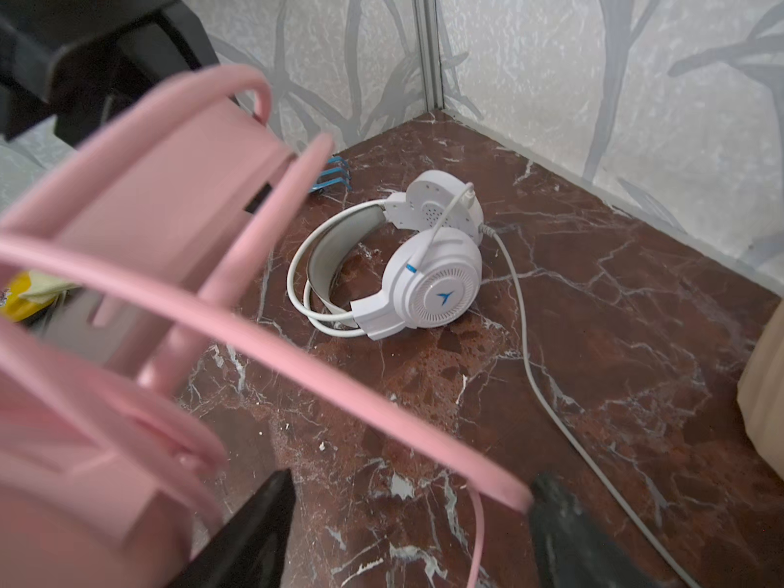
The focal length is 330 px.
left/right shift for the white headset at pixel 426,295: 0.02 m right.
axial distance tip to the white headset at pixel 426,295: 0.20 m.
